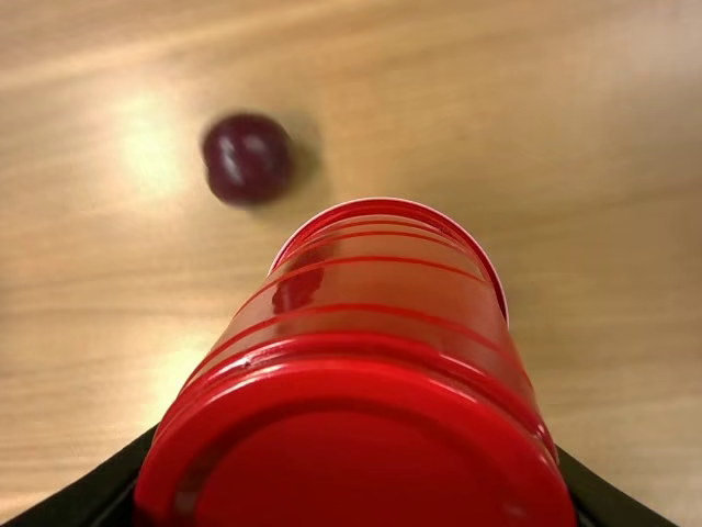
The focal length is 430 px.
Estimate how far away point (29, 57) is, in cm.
28.1
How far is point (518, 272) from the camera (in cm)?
24.7
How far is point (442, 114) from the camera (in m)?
0.254
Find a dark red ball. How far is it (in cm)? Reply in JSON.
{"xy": [247, 148], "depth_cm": 22.1}
